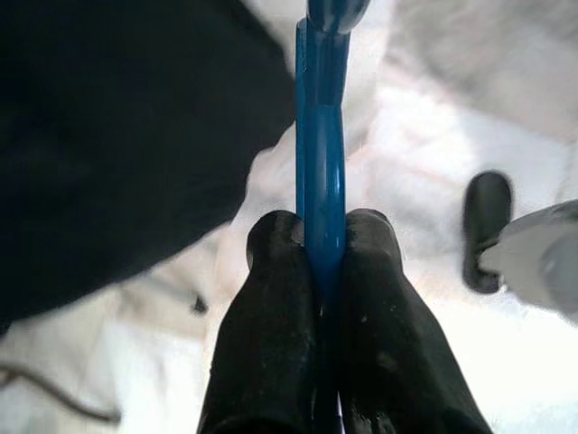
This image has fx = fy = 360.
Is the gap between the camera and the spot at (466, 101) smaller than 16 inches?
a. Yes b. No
b
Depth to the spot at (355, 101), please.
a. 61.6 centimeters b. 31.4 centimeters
a
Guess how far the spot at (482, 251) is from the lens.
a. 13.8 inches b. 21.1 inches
b
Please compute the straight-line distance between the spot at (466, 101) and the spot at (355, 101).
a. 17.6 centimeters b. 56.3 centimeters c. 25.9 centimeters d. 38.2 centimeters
a
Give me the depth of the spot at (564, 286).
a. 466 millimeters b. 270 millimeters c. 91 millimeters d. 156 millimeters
b
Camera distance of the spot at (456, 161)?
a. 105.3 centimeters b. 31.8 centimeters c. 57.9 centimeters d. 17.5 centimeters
c
